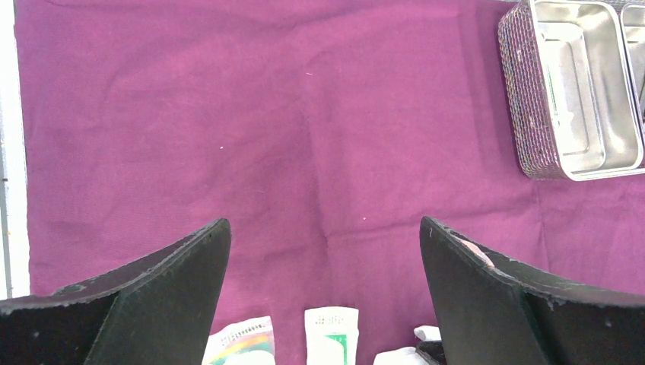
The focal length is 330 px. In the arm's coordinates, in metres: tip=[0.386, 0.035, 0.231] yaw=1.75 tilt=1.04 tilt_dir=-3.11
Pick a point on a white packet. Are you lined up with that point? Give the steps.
White packet: at (330, 321)
Going straight down, the gripper lands at: (278, 228)
Error right in the picture ≈ 0.057 m
Error up in the picture ≈ -0.101 m
Picture right, in the arm's axes = (cos(yaw), sin(yaw)) = (cos(1.75), sin(1.75)) = (-0.178, 0.984)
Picture up, in the arm's axes = (-sin(yaw), cos(yaw)) = (-0.984, -0.178)
Move = error right × picture right + error up × picture up = 0.057 × (-0.178, 0.984) + (-0.101) × (-0.984, -0.178) = (0.089, 0.074) m
Target = tip + move = (0.386, 0.035) + (0.089, 0.074) = (0.475, 0.109) m
Length of the move = √(0.089² + 0.074²) = 0.116 m
Lined up (within 0.02 m)? 0.116 ≥ 0.02, so no
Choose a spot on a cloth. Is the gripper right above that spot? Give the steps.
Cloth: at (301, 118)
Going straight down, the gripper lands at: (278, 228)
Error right in the picture ≈ 0.024 m
Error up in the picture ≈ 0.125 m
Picture right, in the arm's axes = (cos(yaw), sin(yaw)) = (cos(1.75), sin(1.75)) = (-0.178, 0.984)
Picture up, in the arm's axes = (-sin(yaw), cos(yaw)) = (-0.984, -0.178)
Move = error right × picture right + error up × picture up = 0.024 × (-0.178, 0.984) + 0.125 × (-0.984, -0.178) = (-0.127, 0.001) m
Target = tip + move = (0.386, 0.035) + (-0.127, 0.001) = (0.259, 0.036) m
Length of the move = √((-0.127)² + 0.001²) = 0.127 m
Lined up (within 0.02 m)? 0.127 ≥ 0.02, so no
